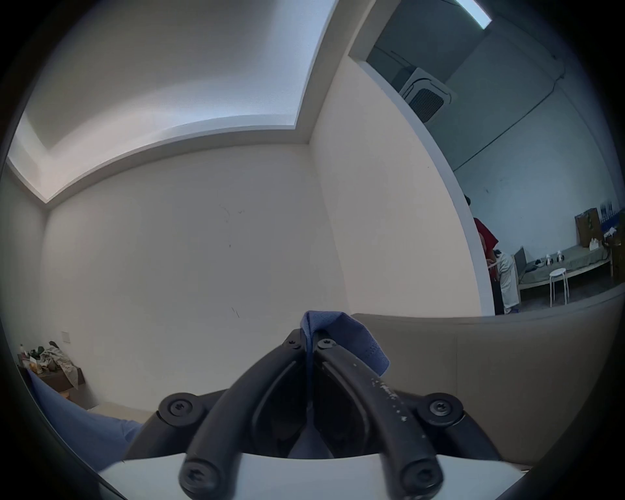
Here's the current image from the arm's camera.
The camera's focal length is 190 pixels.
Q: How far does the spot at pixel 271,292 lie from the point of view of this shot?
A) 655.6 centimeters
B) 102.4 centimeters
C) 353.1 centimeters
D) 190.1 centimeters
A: B) 102.4 centimeters
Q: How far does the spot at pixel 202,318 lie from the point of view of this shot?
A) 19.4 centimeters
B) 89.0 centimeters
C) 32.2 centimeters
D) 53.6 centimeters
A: B) 89.0 centimeters
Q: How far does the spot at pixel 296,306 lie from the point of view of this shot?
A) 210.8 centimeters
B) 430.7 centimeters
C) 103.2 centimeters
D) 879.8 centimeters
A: C) 103.2 centimeters
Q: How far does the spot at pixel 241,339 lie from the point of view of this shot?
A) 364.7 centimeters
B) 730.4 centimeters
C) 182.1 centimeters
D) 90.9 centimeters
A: D) 90.9 centimeters
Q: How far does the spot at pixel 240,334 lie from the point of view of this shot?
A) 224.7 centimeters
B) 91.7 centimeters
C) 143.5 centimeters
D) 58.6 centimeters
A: B) 91.7 centimeters
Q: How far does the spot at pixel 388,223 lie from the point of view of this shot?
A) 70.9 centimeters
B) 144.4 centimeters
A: A) 70.9 centimeters
